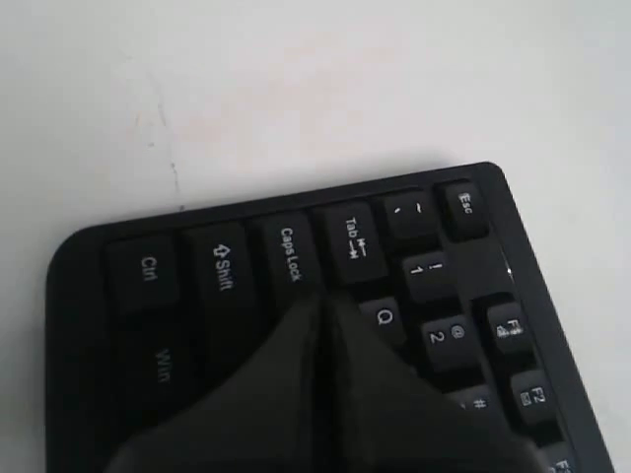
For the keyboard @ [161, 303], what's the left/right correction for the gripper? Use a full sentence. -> The sideways correction needed to align the end effector with the keyboard is 4.1 centimetres left.
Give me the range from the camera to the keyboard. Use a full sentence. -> In this image, the depth of the keyboard is roughly 12.4 centimetres.
